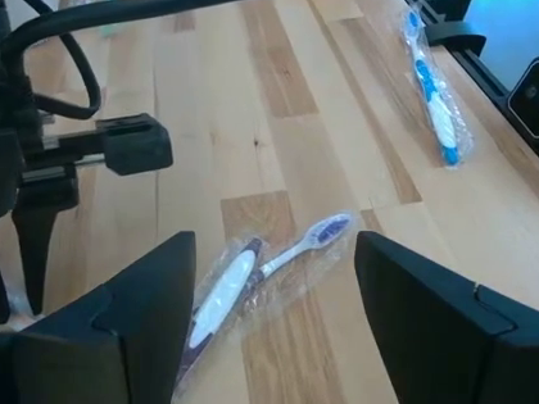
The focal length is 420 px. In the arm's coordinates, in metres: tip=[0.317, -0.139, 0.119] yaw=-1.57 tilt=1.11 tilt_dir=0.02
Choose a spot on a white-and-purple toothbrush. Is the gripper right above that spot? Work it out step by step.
White-and-purple toothbrush: at (222, 295)
Going straight down, the gripper lands at: (280, 398)
Gap right in the picture ≈ -0.029 m
Gap up in the picture ≈ 0.048 m
Picture right, in the arm's axes = (cos(yaw), sin(yaw)) = (cos(-1.57), sin(-1.57)) = (0.001, -1.000)
Picture up, in the arm's axes = (-sin(yaw), cos(yaw)) = (1.000, 0.001)
Move = gap right · picture right + gap up · picture up = -0.029 · (0.001, -1.000) + 0.048 · (1.000, 0.001) = (0.048, 0.029) m
Goal = tip + move = (0.317, -0.139) + (0.048, 0.029) = (0.365, -0.110) m
Length of the move = √(0.048² + 0.029²) = 0.056 m
Lined up (within 0.02 m)? 0.056 ≥ 0.02, so no
